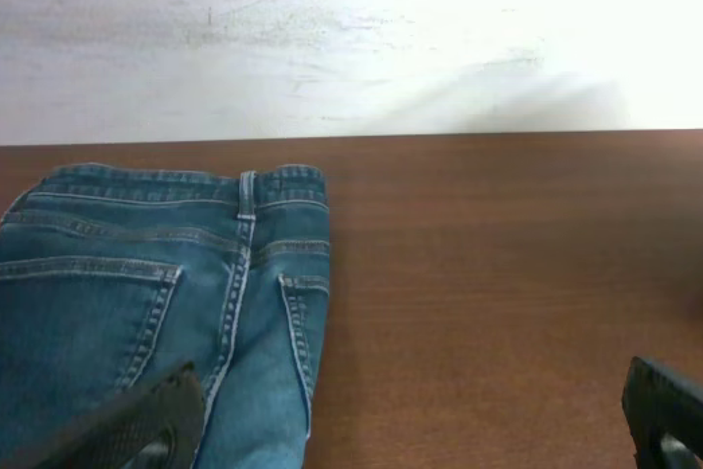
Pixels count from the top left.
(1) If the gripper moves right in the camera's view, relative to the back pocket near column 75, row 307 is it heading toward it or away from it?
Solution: away from it
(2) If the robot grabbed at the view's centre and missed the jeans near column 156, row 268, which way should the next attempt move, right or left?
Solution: left
